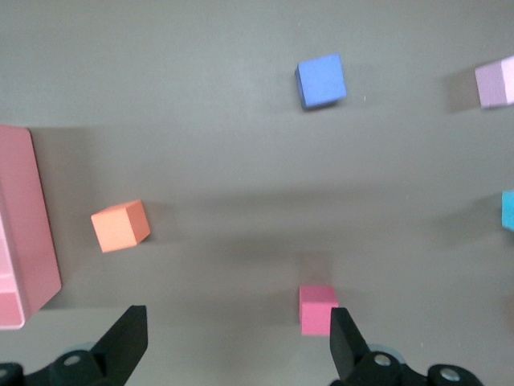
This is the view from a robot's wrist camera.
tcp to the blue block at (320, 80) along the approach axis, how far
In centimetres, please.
28.6
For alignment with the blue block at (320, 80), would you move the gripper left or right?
right
